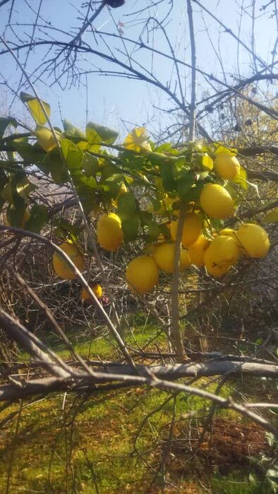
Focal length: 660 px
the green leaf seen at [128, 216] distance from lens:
1.40 m
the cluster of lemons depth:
1.48 m
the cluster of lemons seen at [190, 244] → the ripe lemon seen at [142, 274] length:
0.14 m
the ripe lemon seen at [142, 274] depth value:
1.41 m
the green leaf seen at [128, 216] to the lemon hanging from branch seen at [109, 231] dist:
0.07 m
